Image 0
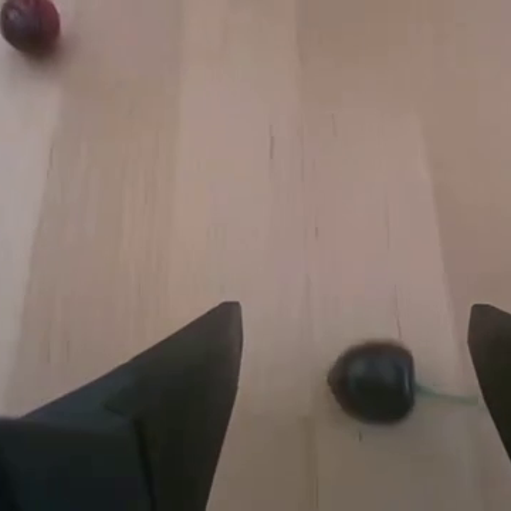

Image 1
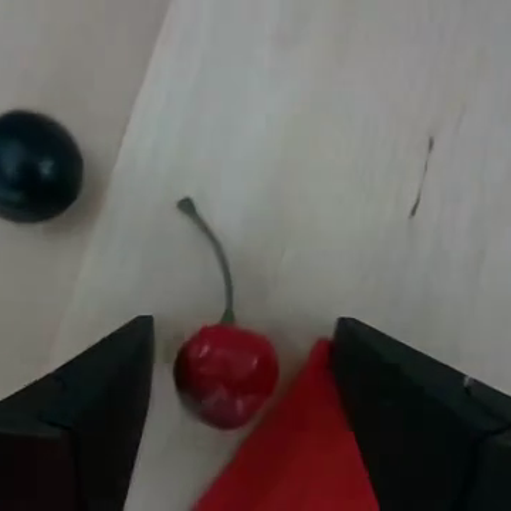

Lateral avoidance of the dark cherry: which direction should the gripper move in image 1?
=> Right
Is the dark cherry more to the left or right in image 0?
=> Right
